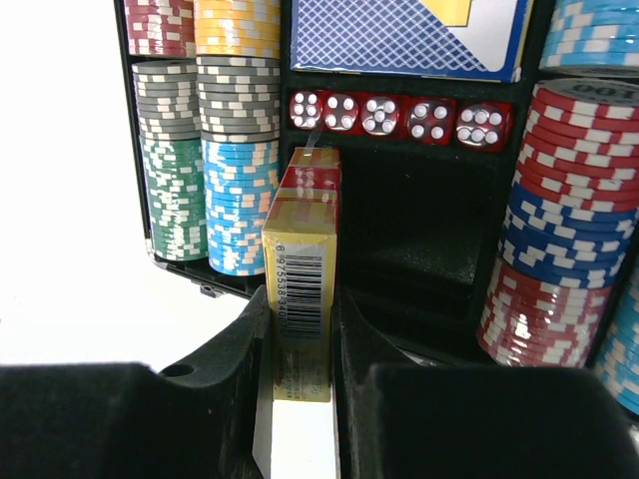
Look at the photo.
Input: I want to know how far the blue deck at pixel (399, 39) is from the camera. Measure in centimeters. Spell it out.
Output: Fifteen centimetres
Input: Would you say the yellow-and-red card deck at pixel (303, 259) is behind the spot at (395, 383), depth-wise, from the camera's view?
Output: Yes
Input: Compare the depth of the spot at (350, 15) and the spot at (466, 234); which is closer to the camera?
Output: The spot at (350, 15)
Input: Estimate how far the blue deck at pixel (399, 39) lies from the spot at (76, 99) in the physical scene. Measure in centimeters. Spell it out.
Output: Twenty-six centimetres
Input: what depth is the spot at (542, 240) at
Measure in centimeters. Spell it out.
Output: Thirteen centimetres
Input: For the log: distance between the yellow-and-red card deck at pixel (303, 259) and the spot at (395, 383), in centimeters? Spell it out.
Output: Eight centimetres
Input: Work out how far the spot at (370, 227) is from the camera's viewpoint. Measure in centimeters. Spell it out.
Output: Twenty centimetres
